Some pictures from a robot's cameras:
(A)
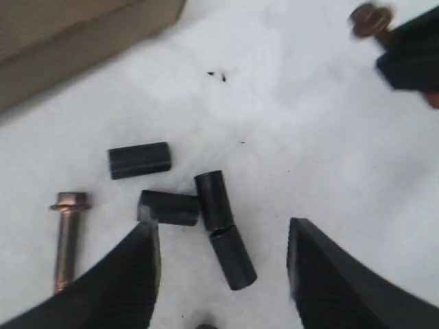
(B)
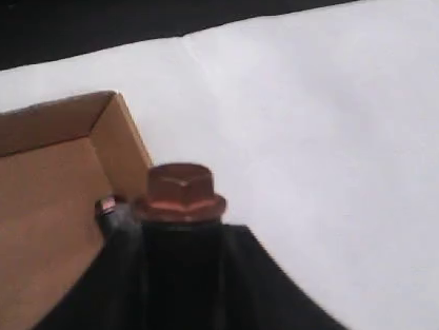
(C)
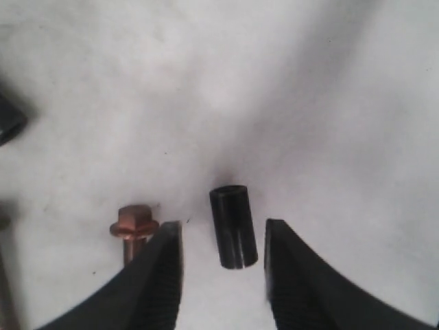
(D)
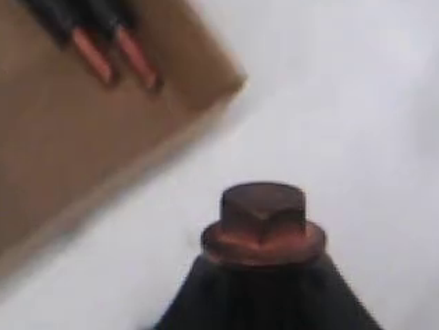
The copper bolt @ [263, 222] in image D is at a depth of 10.4 centimetres.
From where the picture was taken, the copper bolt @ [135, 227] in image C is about 13.3 centimetres away.
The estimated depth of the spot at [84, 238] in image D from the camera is 42.0 centimetres.
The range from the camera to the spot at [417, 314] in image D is 46.6 centimetres.
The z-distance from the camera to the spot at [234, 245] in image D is 10.6 centimetres.
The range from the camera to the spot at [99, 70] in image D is 43.2 centimetres.
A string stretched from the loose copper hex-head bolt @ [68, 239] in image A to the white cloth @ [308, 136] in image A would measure 16.8 centimetres.
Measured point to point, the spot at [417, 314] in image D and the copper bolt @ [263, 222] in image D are 39.4 centimetres apart.
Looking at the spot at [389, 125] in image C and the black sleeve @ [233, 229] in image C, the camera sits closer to the black sleeve @ [233, 229] in image C.
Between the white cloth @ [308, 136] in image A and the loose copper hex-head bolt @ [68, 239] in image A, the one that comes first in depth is the loose copper hex-head bolt.
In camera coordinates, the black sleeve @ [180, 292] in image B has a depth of 10.8 centimetres.
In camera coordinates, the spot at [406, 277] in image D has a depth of 47.2 centimetres.
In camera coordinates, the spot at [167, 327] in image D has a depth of 9.2 centimetres.
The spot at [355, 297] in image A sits 7.0 centimetres from the camera.
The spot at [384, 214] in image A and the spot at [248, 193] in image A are 10.8 centimetres apart.
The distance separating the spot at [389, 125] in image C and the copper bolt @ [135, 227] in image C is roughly 13.2 centimetres.
